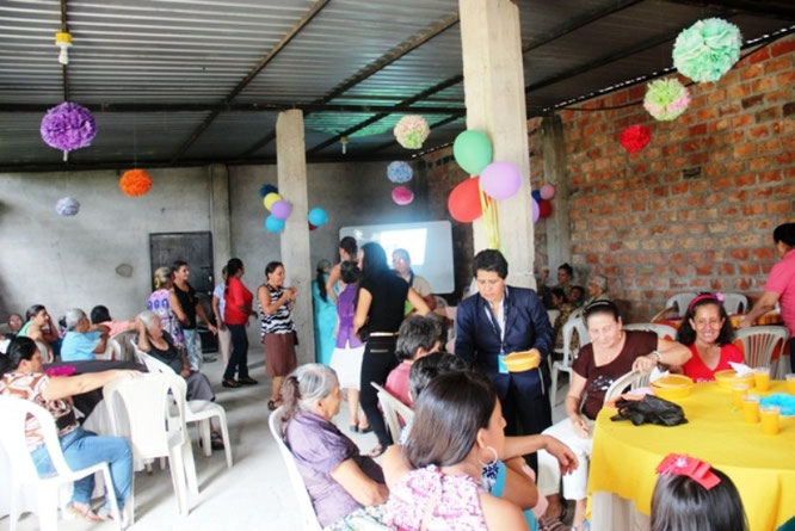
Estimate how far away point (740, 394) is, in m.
2.729
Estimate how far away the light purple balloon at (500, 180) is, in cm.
398.2
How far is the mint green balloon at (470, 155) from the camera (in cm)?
410.5
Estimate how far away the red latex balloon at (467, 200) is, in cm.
427.0
